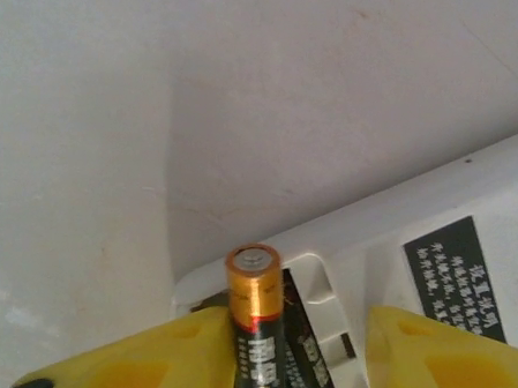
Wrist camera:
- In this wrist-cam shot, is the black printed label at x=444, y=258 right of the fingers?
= Yes.
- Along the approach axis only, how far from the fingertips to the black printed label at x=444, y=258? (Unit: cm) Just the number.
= 0.9
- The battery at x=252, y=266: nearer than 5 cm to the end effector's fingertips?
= Yes.
